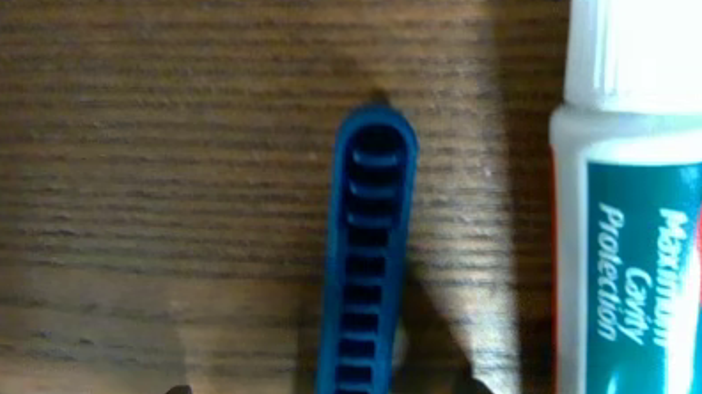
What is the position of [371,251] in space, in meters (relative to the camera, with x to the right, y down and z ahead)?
(0.003, 0.008, 0.083)

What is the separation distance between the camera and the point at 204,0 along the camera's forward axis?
0.079 m

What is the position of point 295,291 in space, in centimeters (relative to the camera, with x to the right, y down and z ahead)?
(-0.9, 1.5, 9.2)

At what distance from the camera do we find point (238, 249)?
3.54 inches

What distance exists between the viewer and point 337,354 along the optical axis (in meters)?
0.090

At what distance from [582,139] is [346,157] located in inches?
1.19

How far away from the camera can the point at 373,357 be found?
0.294 ft

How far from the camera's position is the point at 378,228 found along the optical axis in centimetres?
8.2

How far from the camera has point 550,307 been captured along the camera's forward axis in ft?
0.308

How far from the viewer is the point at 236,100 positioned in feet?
0.272

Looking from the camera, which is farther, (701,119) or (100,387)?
(100,387)

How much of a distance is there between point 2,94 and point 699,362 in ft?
0.331

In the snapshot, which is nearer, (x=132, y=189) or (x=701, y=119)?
(x=701, y=119)

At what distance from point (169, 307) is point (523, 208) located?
0.058m

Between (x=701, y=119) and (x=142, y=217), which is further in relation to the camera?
(x=142, y=217)

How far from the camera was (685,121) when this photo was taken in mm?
64

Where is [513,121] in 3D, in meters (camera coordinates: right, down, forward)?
(0.023, -0.011, 0.085)

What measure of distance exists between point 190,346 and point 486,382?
0.050m

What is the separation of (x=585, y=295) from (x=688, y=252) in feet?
0.041

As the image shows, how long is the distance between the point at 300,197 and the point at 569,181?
0.124 feet

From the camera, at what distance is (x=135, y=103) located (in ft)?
0.273
